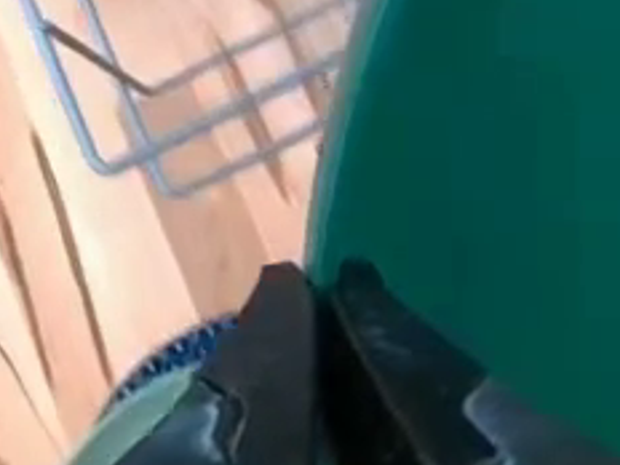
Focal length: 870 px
Query: Distance of the spot at (586, 458) from the lens (cm)?
Result: 7
Query: Could you estimate how far the spot at (252, 137) is from the camera (cm)?
Result: 43
Query: Give the 3D distance separating the spot at (300, 30) and the spot at (268, 150). Answer in cm.
Result: 6
Query: closest to cam between the spot at (589, 148) and the spot at (300, 30)?
Result: spot at (589, 148)
